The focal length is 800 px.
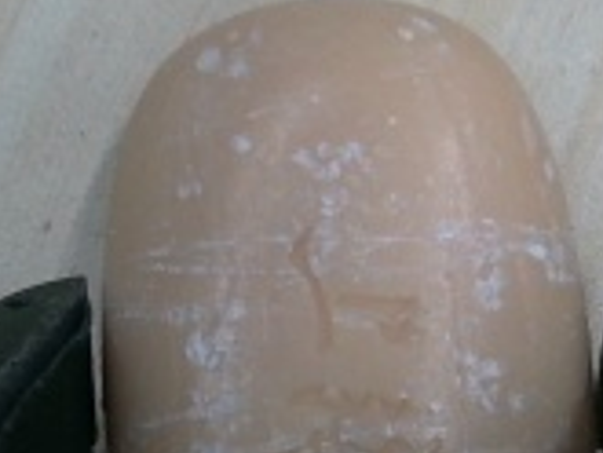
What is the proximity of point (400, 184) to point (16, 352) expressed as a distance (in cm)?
4.0

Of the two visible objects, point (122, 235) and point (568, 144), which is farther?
point (568, 144)

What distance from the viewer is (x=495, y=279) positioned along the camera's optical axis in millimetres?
77

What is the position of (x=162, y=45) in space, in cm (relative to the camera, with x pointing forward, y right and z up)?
(11.9, -2.1, 2.7)

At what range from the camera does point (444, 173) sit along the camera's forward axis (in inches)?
3.13

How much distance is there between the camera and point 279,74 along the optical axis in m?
0.084

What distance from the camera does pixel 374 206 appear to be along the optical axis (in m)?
0.078

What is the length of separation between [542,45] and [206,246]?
0.067 meters

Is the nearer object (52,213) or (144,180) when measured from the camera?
(144,180)

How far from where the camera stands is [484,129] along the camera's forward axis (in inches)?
3.28

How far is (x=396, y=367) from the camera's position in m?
0.073

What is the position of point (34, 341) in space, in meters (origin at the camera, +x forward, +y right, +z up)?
(0.077, -0.026, -0.011)

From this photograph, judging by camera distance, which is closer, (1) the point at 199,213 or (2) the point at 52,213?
(1) the point at 199,213

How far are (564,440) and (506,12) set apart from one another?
6.8 centimetres

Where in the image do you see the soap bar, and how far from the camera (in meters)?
[345,352], 0.074 meters

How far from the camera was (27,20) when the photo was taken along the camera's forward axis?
120mm

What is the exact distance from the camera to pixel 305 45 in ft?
0.281

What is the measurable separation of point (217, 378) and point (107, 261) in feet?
0.067
